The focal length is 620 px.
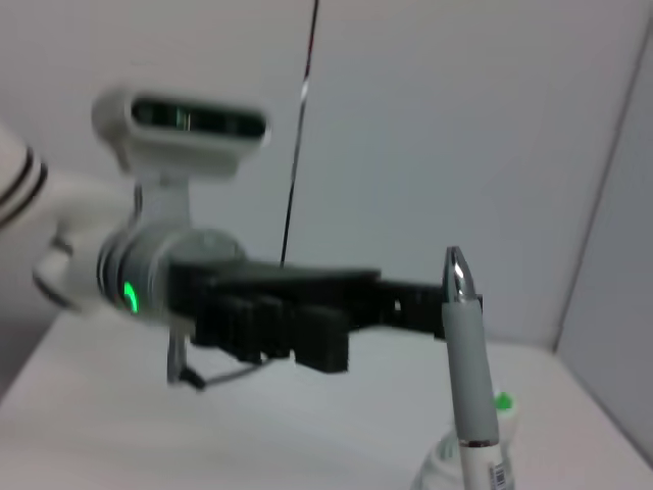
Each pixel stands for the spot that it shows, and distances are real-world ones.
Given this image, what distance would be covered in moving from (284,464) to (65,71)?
1.491 ft

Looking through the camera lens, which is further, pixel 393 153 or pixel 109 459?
pixel 393 153

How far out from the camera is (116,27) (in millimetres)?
639

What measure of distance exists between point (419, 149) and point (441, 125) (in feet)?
0.117

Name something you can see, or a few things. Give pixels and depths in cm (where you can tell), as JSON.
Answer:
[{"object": "bottle", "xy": [443, 469], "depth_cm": 32.7}, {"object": "pen", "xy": [464, 356]}]

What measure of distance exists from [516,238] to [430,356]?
0.582 ft

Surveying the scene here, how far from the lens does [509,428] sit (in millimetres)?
313

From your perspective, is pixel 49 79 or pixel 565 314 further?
pixel 565 314

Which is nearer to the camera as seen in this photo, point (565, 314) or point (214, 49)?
point (214, 49)

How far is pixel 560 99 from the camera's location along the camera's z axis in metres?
0.693

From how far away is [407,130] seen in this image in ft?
2.289

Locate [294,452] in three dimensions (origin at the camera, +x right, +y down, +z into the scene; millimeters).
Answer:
(-33, 176, 530)

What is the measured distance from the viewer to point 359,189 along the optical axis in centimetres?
71.9

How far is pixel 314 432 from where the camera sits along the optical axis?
560mm

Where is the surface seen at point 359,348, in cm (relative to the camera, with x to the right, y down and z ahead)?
(3.1, 11.9, 71.9)

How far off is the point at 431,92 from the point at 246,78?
0.664 feet

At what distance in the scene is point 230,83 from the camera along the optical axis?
0.668 m

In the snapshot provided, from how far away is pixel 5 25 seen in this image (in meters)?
0.630
